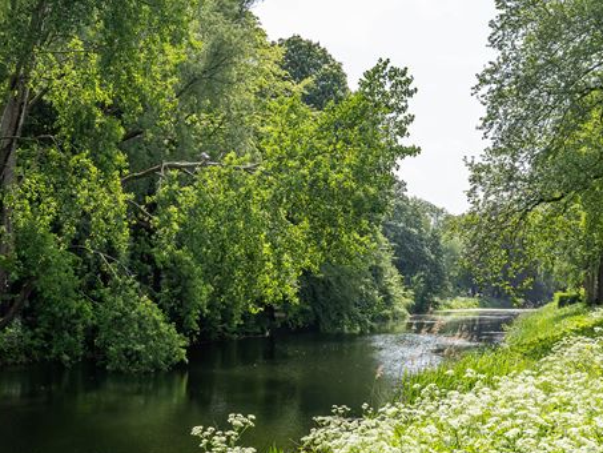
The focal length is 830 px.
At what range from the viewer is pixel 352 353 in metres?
30.1

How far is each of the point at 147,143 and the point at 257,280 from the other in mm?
8720

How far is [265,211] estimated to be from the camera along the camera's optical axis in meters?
22.2

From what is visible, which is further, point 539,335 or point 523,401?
point 539,335

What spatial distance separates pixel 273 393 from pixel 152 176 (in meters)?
10.4

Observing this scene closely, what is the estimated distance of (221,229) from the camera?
22035mm

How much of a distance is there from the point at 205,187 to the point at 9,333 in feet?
24.7

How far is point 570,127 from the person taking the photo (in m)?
23.5

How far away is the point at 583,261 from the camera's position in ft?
129

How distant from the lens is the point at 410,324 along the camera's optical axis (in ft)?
166

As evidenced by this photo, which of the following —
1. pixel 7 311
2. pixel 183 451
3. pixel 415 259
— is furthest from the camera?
pixel 415 259

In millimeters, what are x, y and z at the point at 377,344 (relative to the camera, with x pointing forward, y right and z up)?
(34090, 3122, -4847)

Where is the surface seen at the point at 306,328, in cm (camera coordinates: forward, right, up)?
(4274, 28, -524)

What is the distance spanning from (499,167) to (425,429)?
19.2 meters

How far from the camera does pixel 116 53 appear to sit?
20.9 meters

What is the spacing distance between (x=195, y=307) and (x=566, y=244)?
14455 millimetres

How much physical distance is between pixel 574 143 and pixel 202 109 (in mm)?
12600

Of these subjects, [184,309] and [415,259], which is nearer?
[184,309]

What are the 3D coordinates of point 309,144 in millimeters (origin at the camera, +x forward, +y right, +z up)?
(22034, 213, 2168)

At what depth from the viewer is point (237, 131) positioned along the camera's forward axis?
3002 cm

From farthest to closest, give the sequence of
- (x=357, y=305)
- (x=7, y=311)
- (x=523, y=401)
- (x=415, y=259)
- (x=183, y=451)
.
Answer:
(x=415, y=259)
(x=357, y=305)
(x=7, y=311)
(x=183, y=451)
(x=523, y=401)

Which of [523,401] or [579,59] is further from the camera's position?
[579,59]

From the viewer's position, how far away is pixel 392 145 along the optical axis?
22.1 m
